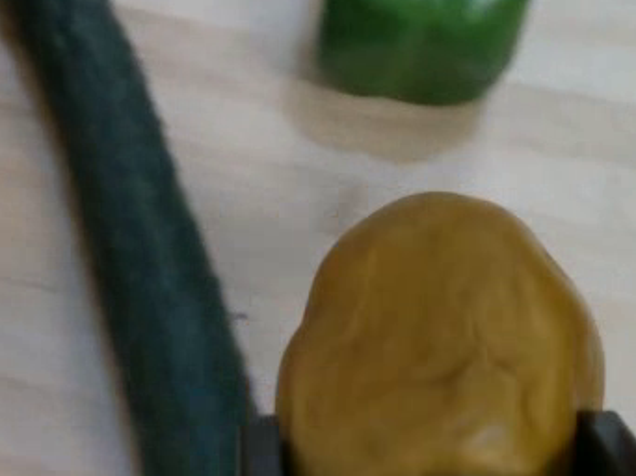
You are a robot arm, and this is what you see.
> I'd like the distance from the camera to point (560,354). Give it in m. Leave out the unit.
0.18
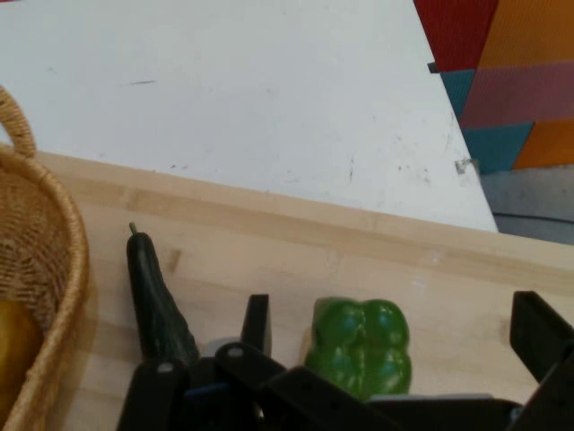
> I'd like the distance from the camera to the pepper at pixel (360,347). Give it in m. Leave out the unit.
0.30
